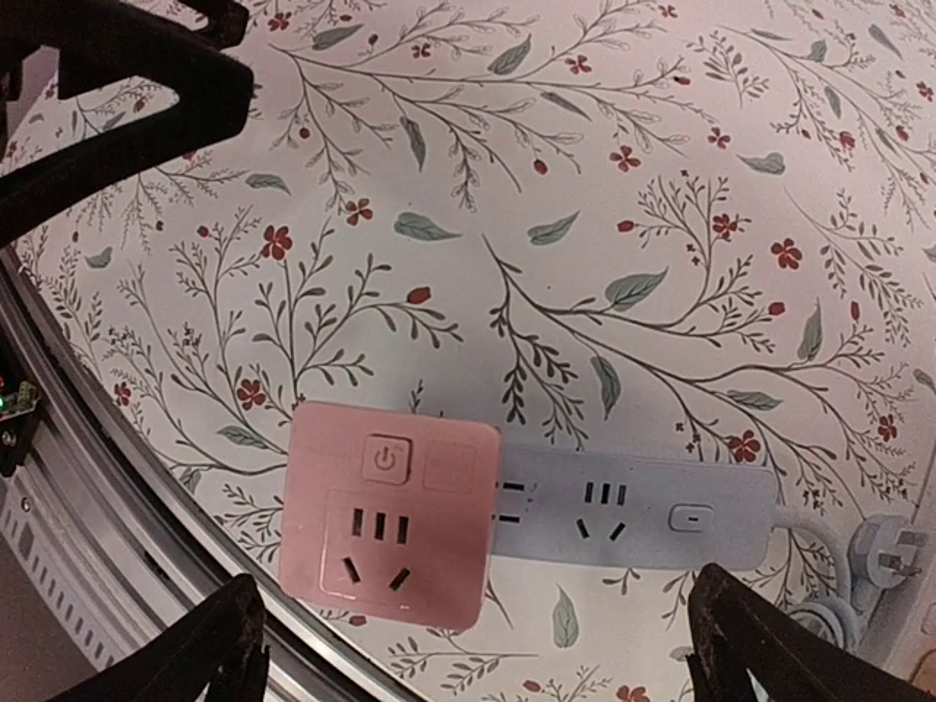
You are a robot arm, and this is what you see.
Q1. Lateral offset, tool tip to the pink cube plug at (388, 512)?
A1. Left 2.3 cm

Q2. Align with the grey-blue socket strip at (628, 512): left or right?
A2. Right

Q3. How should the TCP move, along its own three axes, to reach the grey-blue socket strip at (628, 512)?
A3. Right 5.9 cm, then down 4.3 cm, then forward 7.1 cm

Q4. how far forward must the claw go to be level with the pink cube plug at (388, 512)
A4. About 3.5 cm

